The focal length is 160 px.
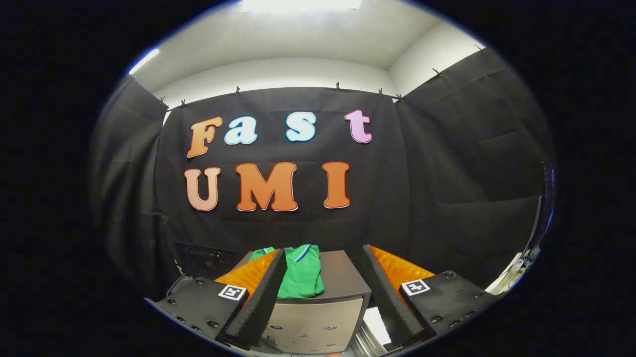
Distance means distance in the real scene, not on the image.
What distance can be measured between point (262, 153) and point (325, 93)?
2.411 ft

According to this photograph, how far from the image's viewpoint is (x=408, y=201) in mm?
1099

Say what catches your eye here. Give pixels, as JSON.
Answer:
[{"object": "folded green shirt", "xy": [300, 277]}, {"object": "washing machine", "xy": [318, 317]}]

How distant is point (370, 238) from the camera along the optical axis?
1043 mm

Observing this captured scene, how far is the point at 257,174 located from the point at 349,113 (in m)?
0.83

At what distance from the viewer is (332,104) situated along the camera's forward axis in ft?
3.57

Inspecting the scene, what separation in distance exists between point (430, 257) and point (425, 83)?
158.2cm

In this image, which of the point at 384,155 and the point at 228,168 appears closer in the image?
the point at 228,168

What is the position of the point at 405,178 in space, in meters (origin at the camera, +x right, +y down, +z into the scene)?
(0.630, -0.024, 1.108)

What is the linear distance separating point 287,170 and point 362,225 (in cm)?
65.9

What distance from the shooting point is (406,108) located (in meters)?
1.09

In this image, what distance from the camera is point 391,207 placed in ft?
3.53

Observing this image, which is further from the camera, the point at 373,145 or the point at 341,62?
the point at 341,62

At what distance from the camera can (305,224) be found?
98.9 centimetres

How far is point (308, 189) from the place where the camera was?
1006 millimetres

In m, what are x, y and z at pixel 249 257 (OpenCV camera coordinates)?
(-0.320, 0.385, 0.574)

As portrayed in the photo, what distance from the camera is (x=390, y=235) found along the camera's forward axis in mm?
1061
